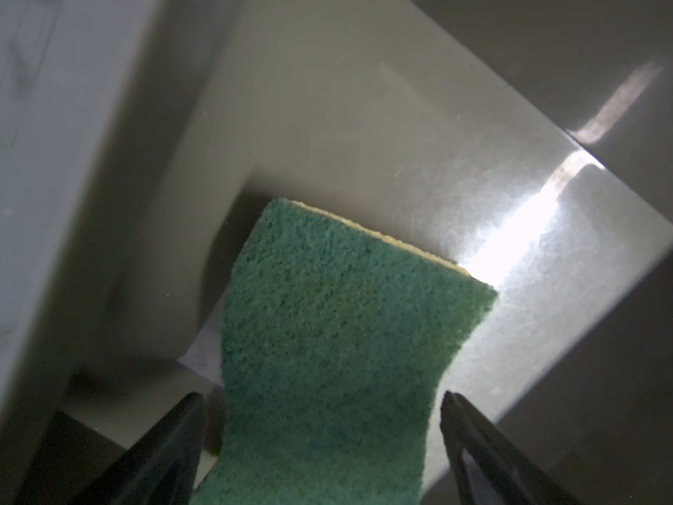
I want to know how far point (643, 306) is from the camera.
about 9.7 cm

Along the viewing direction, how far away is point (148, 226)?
about 9.5 cm

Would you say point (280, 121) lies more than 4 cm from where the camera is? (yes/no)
yes

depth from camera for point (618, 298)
about 9.7 cm

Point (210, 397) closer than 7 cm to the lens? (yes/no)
no

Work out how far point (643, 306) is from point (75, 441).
about 21.4 cm

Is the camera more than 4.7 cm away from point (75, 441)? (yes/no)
yes

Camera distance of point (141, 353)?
about 10.8 cm

